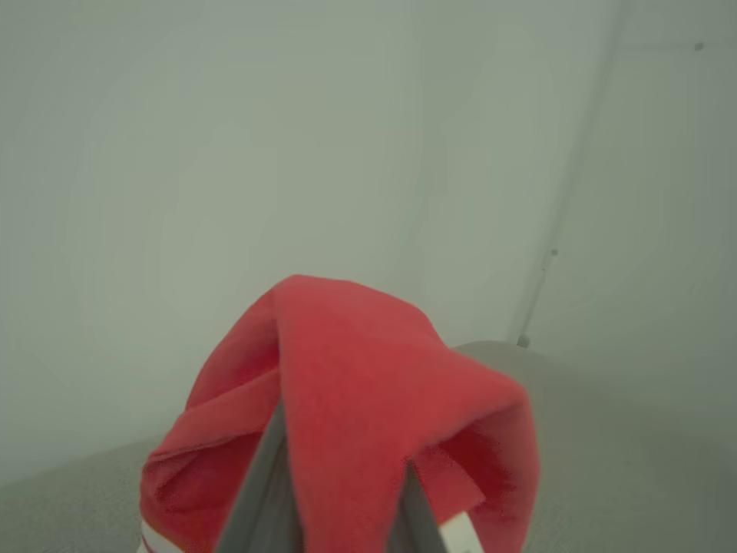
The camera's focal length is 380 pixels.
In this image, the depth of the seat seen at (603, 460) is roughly 40.8 cm.
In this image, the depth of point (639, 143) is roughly 86.8 cm.
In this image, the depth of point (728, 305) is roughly 80.7 cm.
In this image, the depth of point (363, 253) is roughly 74.0 cm.
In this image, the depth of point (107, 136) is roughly 37.7 cm.
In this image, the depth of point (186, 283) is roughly 49.4 cm.
